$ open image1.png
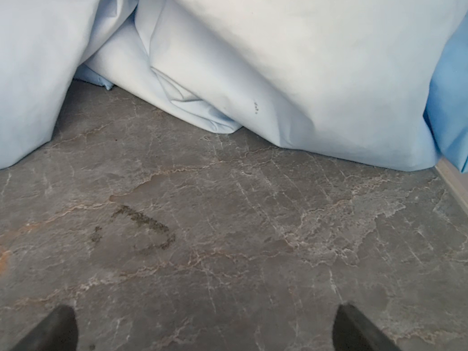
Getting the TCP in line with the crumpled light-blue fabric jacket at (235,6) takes 1.7 centimetres to the right and 8.0 centimetres up.
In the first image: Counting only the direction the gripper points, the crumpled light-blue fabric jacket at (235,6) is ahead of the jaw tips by 9.6 centimetres.
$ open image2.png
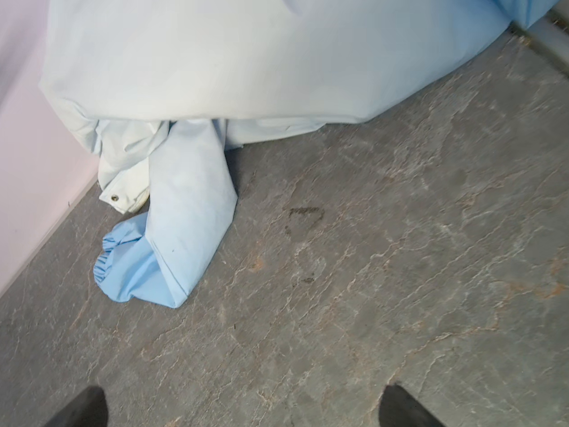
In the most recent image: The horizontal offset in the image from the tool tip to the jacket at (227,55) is 0.8 centimetres to the left.
